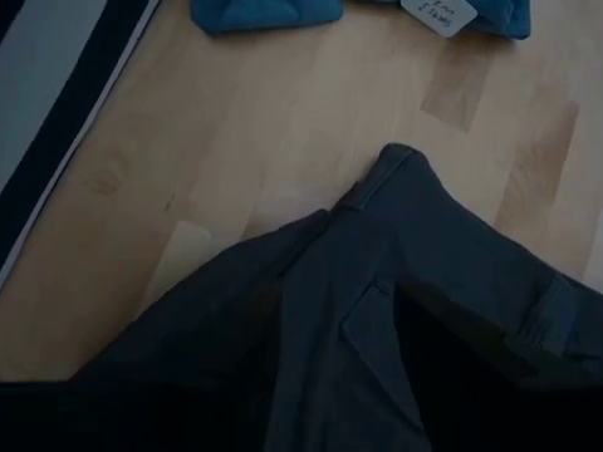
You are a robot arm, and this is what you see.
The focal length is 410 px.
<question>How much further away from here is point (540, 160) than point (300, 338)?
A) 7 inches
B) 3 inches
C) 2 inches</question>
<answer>B)</answer>
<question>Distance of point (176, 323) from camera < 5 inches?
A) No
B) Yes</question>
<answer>A)</answer>
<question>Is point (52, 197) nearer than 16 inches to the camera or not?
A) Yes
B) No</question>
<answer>A)</answer>
